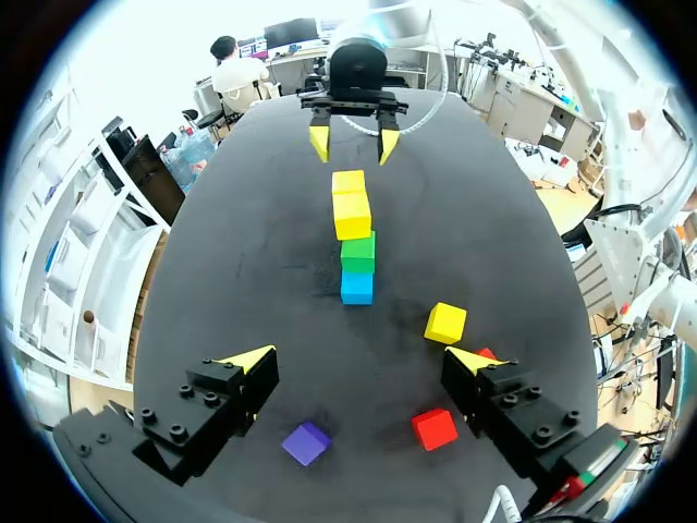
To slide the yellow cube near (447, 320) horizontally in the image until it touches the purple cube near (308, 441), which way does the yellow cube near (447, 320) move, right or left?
Left.
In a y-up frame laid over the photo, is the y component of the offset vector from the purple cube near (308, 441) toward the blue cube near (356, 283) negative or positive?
Positive.
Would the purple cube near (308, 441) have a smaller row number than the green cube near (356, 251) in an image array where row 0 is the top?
No.
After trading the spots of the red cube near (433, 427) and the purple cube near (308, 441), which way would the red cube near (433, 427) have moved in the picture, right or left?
Left.
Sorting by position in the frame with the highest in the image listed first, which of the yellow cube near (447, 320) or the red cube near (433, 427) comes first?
The yellow cube.
